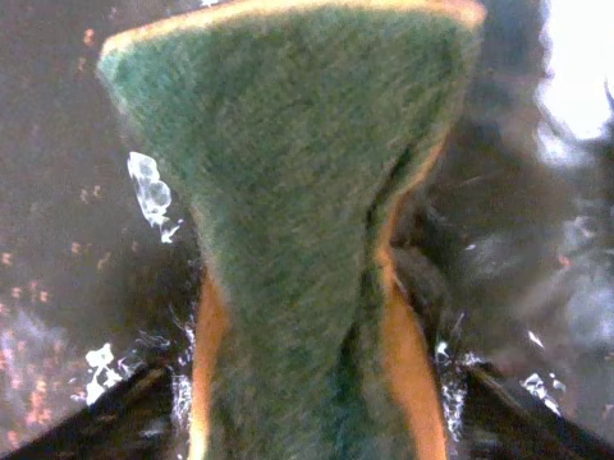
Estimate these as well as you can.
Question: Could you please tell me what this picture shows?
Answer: It shows a green, fuzzy-textured item with orange-yellow edges, which looks like a scouring sponge, on a dark, shiny surface.

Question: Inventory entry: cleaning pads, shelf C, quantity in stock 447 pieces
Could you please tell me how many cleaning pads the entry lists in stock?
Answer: 447 pieces

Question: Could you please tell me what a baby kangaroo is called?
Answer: A joey

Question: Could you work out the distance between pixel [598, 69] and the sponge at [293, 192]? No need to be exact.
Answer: 0.06m.

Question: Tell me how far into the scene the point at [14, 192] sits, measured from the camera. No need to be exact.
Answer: 0.09m.

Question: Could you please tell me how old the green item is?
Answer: I can't tell from the photo.

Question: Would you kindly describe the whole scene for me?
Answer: A green, rough-textured item with orange-yellow edges, narrower in the middle, lies across a dark, glossy surface. White patches and small reddish specks are scattered around it, and there is a bright glare at the upper right. Dark, blurry shapes appear in the two bottom corners.

